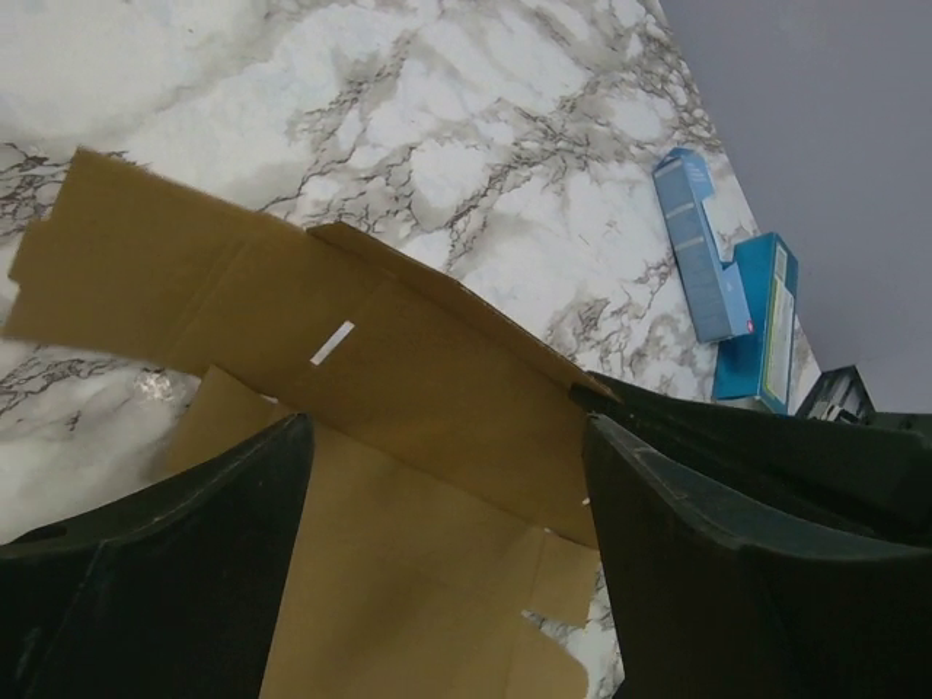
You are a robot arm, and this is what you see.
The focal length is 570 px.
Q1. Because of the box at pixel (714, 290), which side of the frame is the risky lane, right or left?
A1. right

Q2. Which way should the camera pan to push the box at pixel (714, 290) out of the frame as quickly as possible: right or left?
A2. left

